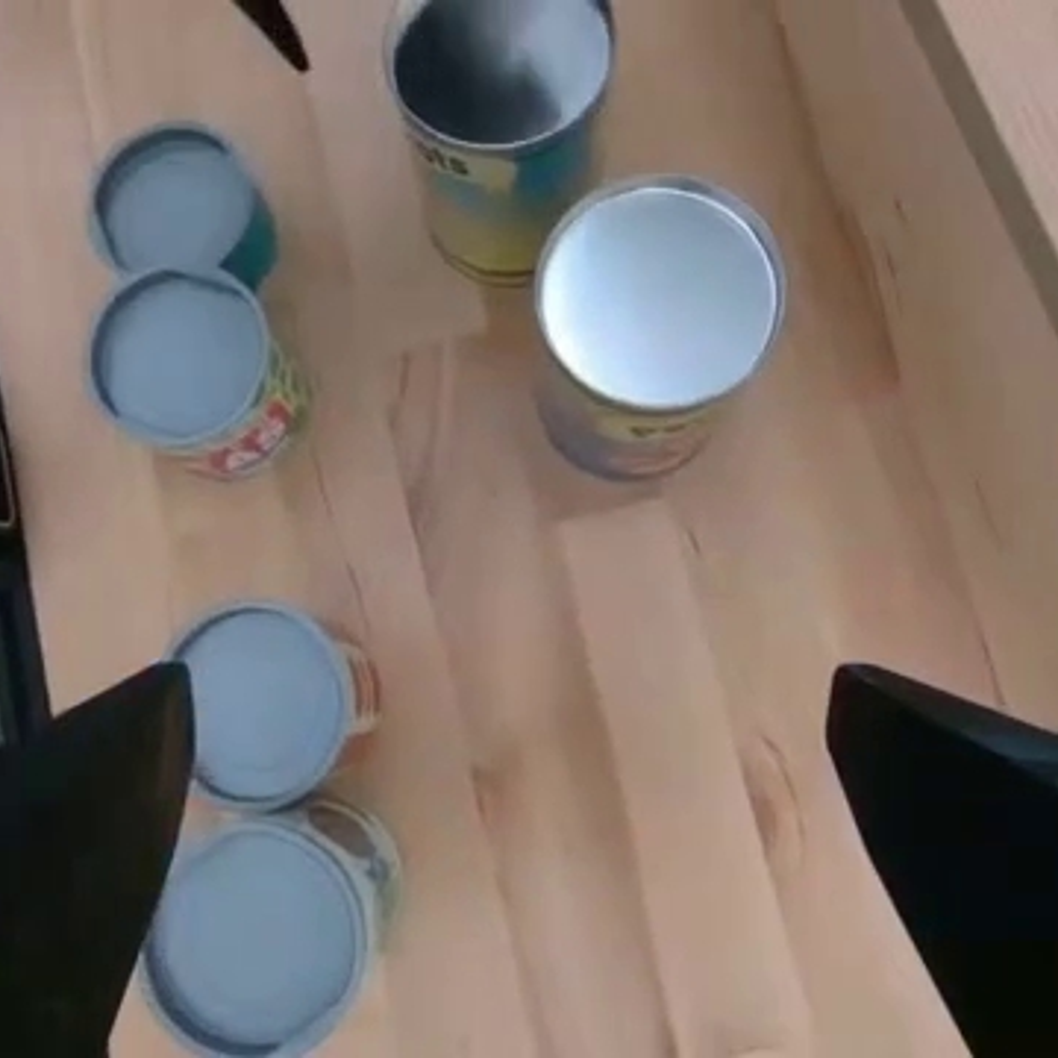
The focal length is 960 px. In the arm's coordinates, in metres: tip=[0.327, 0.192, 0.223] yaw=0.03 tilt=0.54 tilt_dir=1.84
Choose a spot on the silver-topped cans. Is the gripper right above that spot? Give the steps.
Silver-topped cans: at (659, 295)
Where the gripper would land: (557, 697)
Gap right in the picture ≈ 0.031 m
Gap up in the picture ≈ 0.109 m
Picture right, in the arm's axes = (cos(yaw), sin(yaw)) = (cos(0.03), sin(0.03)) = (1.000, 0.030)
Picture up, in the arm's axes = (-sin(yaw), cos(yaw)) = (-0.030, 1.000)
Move = gap right · picture right + gap up · picture up = 0.031 · (1.000, 0.030) + 0.109 · (-0.030, 1.000) = (0.028, 0.110) m
Goal = tip + move = (0.327, 0.192) + (0.028, 0.110) = (0.355, 0.302) m
Length of the move = √(0.028² + 0.110²) = 0.114 m
Lined up (within 0.02 m)? 0.114 ≥ 0.02, so no
